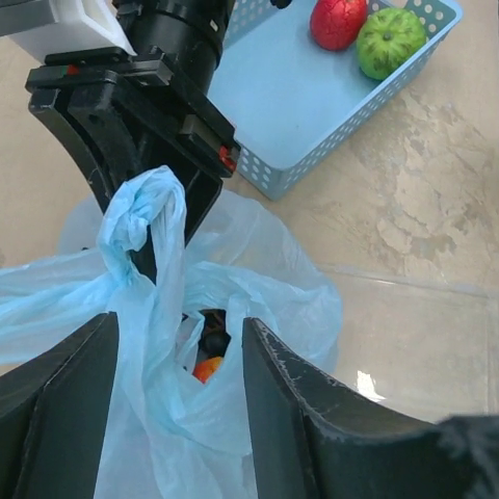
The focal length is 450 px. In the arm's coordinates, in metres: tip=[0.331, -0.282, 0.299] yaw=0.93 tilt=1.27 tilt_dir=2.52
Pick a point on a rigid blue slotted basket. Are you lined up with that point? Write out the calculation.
Rigid blue slotted basket: pixel (295, 114)
Where the gripper would land if lowered straight down: (208, 408)
Offset right in the image ≈ 0.104 m
Offset up in the image ≈ 0.326 m
Image right, in the arm's axes = (cos(yaw), sin(yaw)) = (cos(0.93), sin(0.93)) = (0.598, 0.802)
Image up, in the arm's axes = (-sin(yaw), cos(yaw)) = (-0.802, 0.598)
Move = offset right × image right + offset up × image up = 0.104 × (0.598, 0.802) + 0.326 × (-0.802, 0.598) = (-0.199, 0.278) m
New position = tip + move = (0.331, -0.282) + (-0.199, 0.278) = (0.132, -0.004) m
Distance to move = √((-0.199)² + 0.278²) = 0.342 m
Lined up (within 0.02 m)? 0.342 ≥ 0.02, so no
